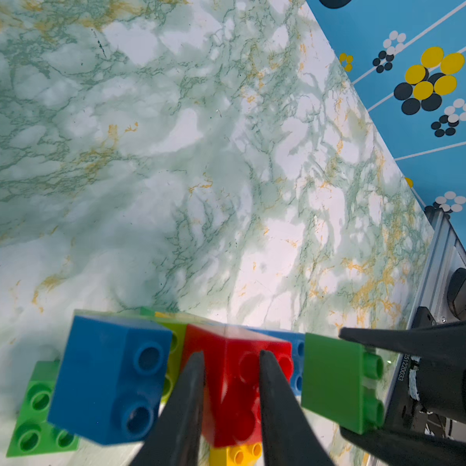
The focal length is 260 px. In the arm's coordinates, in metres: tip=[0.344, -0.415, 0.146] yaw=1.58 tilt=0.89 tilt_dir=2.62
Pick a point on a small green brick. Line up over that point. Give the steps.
Small green brick: at (338, 361)
Going straight down, the gripper lands at: (224, 366)
Offset right in the image: about 0.057 m
Offset up in the image: about -0.004 m
Image right, in the arm's axes = (cos(yaw), sin(yaw)) = (cos(1.58), sin(1.58)) = (-0.009, 1.000)
Image up, in the arm's axes = (-sin(yaw), cos(yaw)) = (-1.000, -0.009)
Move = offset right * image right + offset up * image up = 0.057 * (-0.009, 1.000) + (-0.004) * (-1.000, -0.009) = (0.003, 0.057) m
Target = tip + move = (0.344, -0.415) + (0.003, 0.057) = (0.347, -0.358) m
Distance to move = sqrt(0.003^2 + 0.057^2) = 0.057 m
Lined up before moving (within 0.02 m)? 0.057 >= 0.02, so no
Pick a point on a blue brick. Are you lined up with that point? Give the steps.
Blue brick: at (113, 367)
Going straight down, the gripper lands at: (224, 366)
Offset right in the image: about -0.037 m
Offset up in the image: about 0.003 m
Image right, in the arm's axes = (cos(yaw), sin(yaw)) = (cos(1.58), sin(1.58)) = (-0.009, 1.000)
Image up, in the arm's axes = (-sin(yaw), cos(yaw)) = (-1.000, -0.009)
Move = offset right * image right + offset up * image up = -0.037 * (-0.009, 1.000) + 0.003 * (-1.000, -0.009) = (-0.003, -0.037) m
Target = tip + move = (0.344, -0.415) + (-0.003, -0.037) = (0.341, -0.452) m
Distance to move = sqrt((-0.003)^2 + (-0.037)^2) = 0.037 m
Lined up (within 0.02 m)? 0.037 >= 0.02, so no
